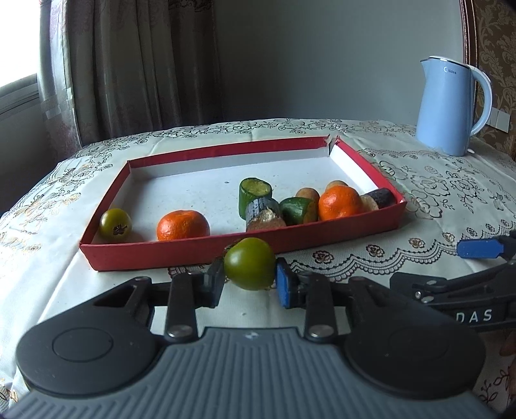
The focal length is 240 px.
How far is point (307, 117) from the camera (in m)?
1.118
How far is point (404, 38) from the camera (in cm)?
70.8
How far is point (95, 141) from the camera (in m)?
0.613
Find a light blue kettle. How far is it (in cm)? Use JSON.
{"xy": [445, 121], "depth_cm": 39.0}
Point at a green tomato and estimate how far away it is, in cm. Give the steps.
Location: (250, 262)
Opposite edges: (249, 237), (249, 290)
Span in the image = 290 − 237 = 53 px
Actual span ≈ 3.2 cm
Distance from the camera = focal length × actual span ÷ span in the image = 240 × 3.2 ÷ 53 = 14.5 cm
